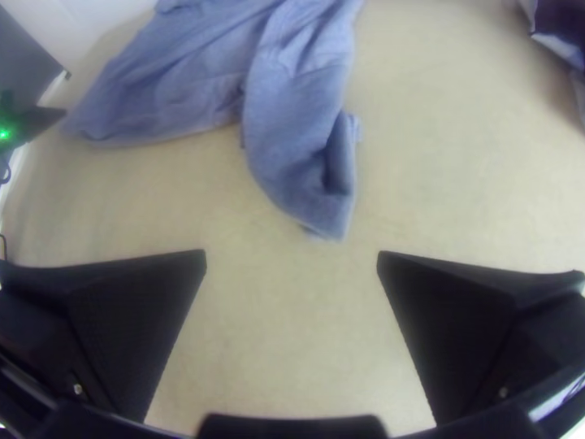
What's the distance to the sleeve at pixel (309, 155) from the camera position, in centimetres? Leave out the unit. 18
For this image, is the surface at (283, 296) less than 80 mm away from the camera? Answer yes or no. no
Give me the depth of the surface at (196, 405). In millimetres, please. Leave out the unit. 159
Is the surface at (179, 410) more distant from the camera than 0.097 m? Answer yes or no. yes
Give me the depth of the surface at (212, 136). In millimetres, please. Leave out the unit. 227
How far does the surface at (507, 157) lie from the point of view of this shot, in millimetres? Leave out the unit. 141
